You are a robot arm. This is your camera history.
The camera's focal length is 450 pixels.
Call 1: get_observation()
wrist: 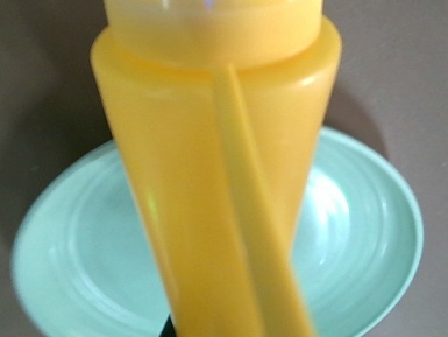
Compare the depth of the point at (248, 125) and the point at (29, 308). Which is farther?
As for the point at (248, 125) and the point at (29, 308), the farther away is the point at (29, 308).
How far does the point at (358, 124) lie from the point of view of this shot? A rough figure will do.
From where the picture was taken, the point at (358, 124) is about 21 centimeters away.
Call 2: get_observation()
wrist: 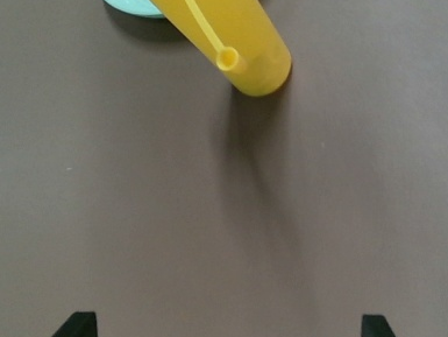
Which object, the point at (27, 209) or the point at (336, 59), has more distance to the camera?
From the camera's viewpoint, the farther of the point at (27, 209) and the point at (336, 59) is the point at (27, 209).
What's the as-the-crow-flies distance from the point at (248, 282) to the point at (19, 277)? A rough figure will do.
distance from the point at (248, 282) to the point at (19, 277) is roughly 20 centimeters
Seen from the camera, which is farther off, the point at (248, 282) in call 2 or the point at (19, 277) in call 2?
Comparing how far the point at (248, 282) in call 2 and the point at (19, 277) in call 2 are from the camera, the farther is the point at (19, 277) in call 2.
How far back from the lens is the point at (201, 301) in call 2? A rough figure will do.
The point at (201, 301) in call 2 is at a depth of 30 centimeters.
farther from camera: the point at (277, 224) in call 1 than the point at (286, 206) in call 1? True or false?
False.
